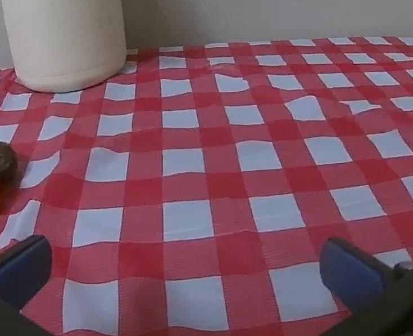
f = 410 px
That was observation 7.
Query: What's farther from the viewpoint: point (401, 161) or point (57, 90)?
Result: point (57, 90)
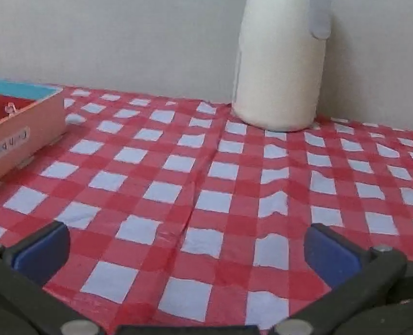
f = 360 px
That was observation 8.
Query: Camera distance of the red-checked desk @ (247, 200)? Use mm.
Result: 339
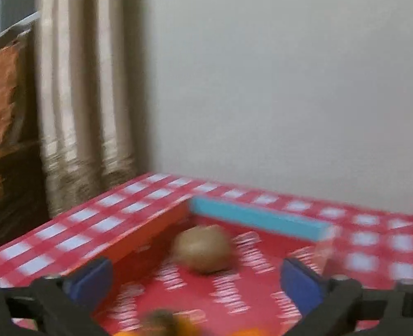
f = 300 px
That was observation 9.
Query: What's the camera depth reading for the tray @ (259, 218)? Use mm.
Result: 329
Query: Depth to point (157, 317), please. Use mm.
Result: 190
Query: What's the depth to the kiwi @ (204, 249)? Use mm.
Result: 296
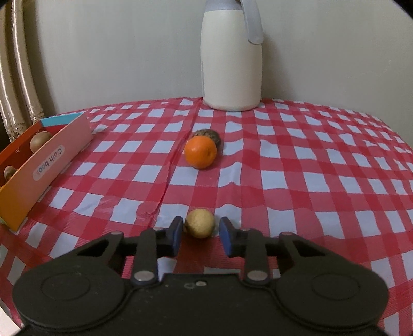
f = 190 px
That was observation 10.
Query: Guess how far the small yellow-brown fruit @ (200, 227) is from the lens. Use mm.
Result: 148
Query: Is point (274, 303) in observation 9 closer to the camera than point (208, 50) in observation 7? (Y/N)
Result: Y.
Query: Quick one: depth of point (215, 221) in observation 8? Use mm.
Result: 307
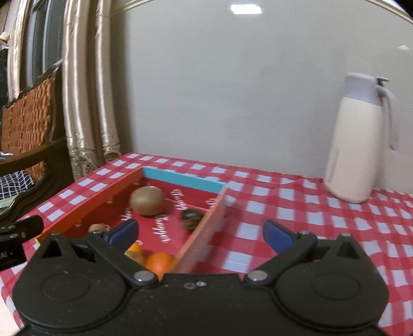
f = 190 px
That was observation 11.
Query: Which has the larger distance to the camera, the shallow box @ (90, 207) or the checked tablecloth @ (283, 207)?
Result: checked tablecloth
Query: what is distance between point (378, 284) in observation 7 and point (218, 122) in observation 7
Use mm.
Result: 266
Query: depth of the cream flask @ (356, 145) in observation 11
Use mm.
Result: 276
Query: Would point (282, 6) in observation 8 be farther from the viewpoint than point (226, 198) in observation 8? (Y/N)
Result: Y.
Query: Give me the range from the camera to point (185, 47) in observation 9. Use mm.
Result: 585
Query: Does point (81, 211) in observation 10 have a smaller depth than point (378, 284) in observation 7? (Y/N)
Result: N.
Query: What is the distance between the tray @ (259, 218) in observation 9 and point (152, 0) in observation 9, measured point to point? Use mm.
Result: 521
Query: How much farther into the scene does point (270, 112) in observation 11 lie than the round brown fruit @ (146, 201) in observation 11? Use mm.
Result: 153
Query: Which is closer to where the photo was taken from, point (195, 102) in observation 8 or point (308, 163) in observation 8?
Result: point (308, 163) in observation 8
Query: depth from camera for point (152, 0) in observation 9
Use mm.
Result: 589
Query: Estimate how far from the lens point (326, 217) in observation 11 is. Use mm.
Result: 286
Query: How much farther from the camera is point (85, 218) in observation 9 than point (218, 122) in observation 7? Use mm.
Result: 81
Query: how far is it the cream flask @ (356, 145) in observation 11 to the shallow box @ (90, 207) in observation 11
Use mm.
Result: 470
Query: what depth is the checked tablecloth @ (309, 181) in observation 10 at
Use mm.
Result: 207
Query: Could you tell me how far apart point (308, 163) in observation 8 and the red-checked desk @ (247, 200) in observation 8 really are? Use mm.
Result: 120
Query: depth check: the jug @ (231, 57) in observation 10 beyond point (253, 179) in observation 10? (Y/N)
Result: Y.
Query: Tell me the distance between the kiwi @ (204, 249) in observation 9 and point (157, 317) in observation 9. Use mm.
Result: 112
